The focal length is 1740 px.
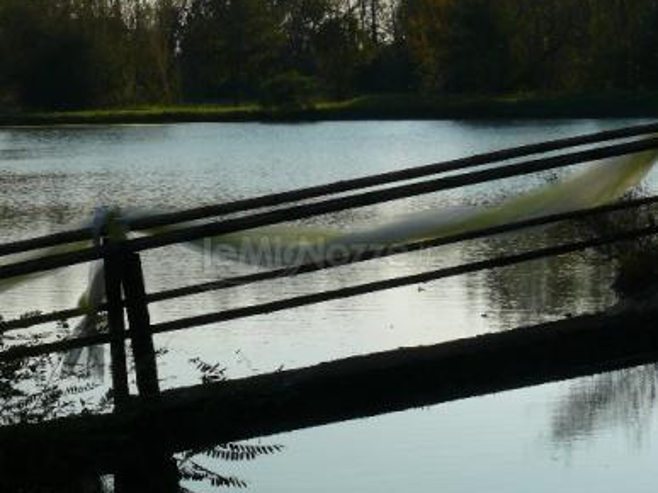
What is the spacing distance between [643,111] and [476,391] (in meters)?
65.7

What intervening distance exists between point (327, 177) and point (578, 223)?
1843 centimetres

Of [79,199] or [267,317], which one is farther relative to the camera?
[79,199]

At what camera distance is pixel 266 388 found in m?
9.61

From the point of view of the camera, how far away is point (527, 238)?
1259 inches

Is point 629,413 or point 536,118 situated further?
point 536,118

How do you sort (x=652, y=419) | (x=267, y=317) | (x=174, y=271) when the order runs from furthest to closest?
(x=174, y=271) > (x=267, y=317) > (x=652, y=419)

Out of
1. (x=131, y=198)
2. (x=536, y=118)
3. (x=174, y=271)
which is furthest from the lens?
(x=536, y=118)

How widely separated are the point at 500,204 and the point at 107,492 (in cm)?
355

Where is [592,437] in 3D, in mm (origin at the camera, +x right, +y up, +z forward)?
(2467, -1791, 16309)

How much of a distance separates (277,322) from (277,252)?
11.4 metres

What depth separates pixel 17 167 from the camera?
5866 centimetres

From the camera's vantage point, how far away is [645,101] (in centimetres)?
7461

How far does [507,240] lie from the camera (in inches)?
1256

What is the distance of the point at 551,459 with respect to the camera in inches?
604

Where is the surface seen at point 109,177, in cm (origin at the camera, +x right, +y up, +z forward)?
(-660, 207, 5230)

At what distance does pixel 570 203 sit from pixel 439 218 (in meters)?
0.82

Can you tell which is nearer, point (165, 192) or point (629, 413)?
point (629, 413)

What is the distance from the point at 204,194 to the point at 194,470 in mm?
34279

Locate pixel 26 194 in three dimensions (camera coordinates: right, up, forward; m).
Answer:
(-8.05, 1.38, 46.24)

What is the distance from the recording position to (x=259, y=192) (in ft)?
142

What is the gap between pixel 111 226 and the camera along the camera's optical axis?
31.9 feet

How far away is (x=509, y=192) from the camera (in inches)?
1591
